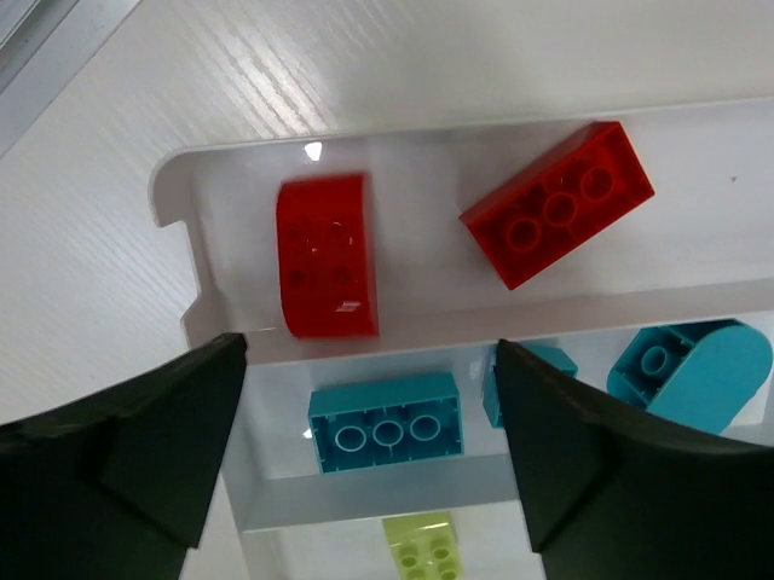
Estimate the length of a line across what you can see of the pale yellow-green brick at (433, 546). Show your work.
Physical span ≈ 3.3 cm
Edge pixels: (391, 552), (457, 544)
Span in the image = √((457 − 391)² + (552 − 544)²) = 66 px
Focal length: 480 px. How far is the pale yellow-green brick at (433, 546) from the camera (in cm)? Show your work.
Distance = focal length × physical span / span in the image = 480 × 3.3 / 66 = 24.0 cm
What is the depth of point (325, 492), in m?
0.223
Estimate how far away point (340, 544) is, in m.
0.251
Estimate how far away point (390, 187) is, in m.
0.189
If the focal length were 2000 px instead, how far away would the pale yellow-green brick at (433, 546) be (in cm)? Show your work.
Distance = focal length × physical span / span in the image = 2000 × 3.3 / 66 = 100.0 cm
